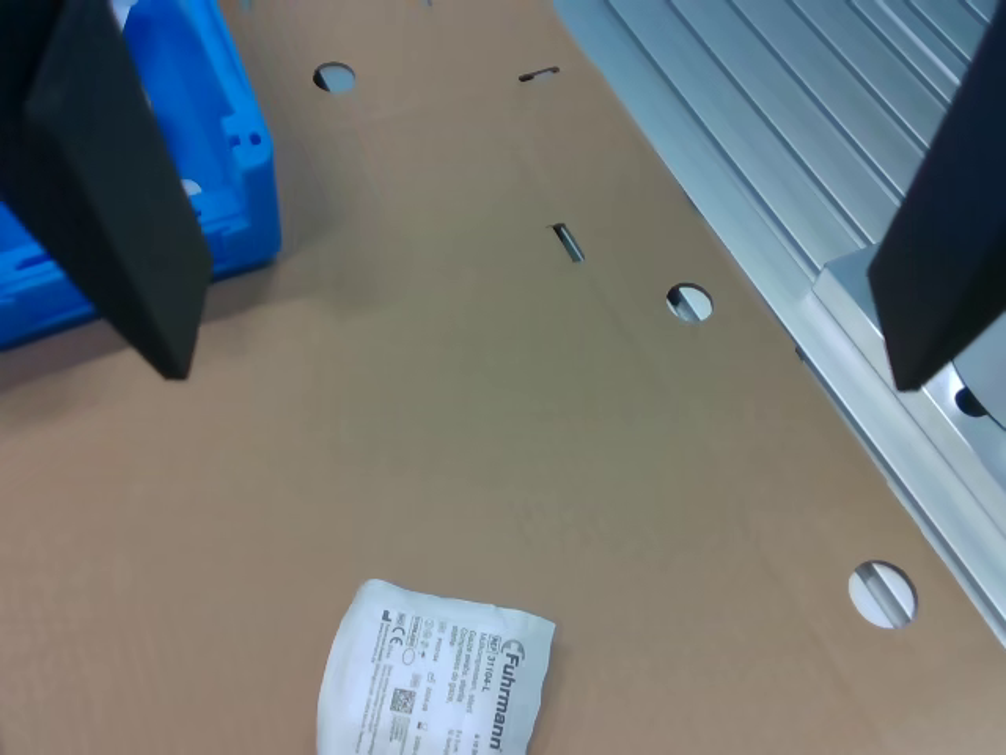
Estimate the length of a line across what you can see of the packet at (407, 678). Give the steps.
True span: about 8.6 cm
Edges: (325, 662), (539, 705)
Apparent span = sqrt((539 - 325)^2 + (705 - 662)^2) = 218 px
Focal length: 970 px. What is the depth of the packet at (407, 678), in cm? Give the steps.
Distance from the camera = focal length * true span / apparent span = 970 * 8.6 / 218 = 38.3 cm
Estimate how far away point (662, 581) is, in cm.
43.5
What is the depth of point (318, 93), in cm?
57.1
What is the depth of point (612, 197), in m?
0.55
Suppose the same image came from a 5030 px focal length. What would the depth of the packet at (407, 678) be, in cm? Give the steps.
Distance from the camera = focal length * true span / apparent span = 5030 * 8.6 / 218 = 198.4 cm
